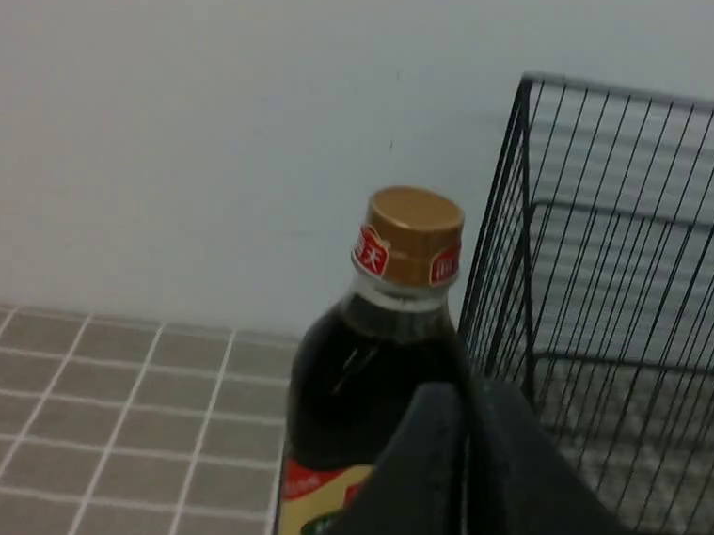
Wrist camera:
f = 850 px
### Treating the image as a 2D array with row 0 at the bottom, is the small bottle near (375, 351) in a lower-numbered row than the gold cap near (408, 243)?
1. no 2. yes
2.

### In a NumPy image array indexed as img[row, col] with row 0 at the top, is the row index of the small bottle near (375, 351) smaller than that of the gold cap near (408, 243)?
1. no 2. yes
1.

